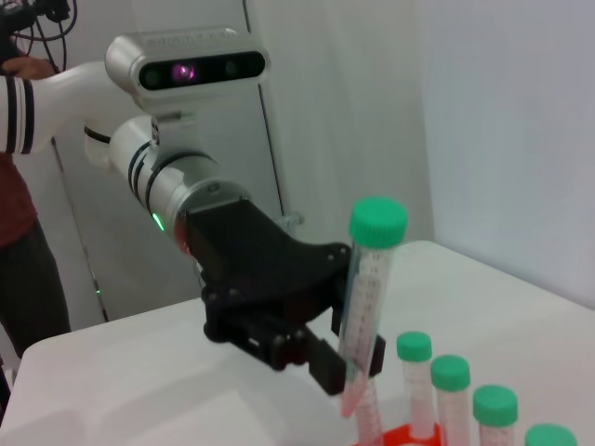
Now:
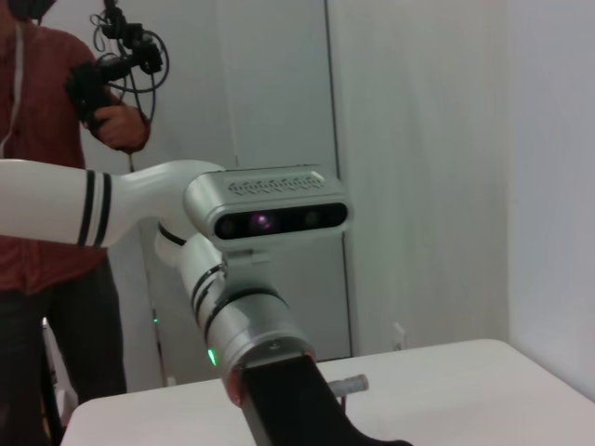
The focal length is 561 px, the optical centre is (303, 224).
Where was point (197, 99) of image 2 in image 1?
hidden
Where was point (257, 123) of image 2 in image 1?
hidden
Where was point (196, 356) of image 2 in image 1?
hidden
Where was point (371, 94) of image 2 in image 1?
[289, 35]
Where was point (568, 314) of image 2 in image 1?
[484, 202]
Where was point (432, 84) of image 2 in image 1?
[346, 15]
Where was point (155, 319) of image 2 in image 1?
[98, 290]
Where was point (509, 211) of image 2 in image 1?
[425, 118]
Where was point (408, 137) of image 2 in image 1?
[329, 72]
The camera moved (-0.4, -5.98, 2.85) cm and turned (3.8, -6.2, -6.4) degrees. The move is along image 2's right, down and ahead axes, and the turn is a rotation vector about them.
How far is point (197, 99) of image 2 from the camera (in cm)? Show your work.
Match in image 1: hidden, so can't triangulate
Estimated depth ~ 213.2 cm
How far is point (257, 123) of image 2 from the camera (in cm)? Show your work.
Match in image 1: hidden, so can't triangulate
Estimated depth ~ 219.9 cm
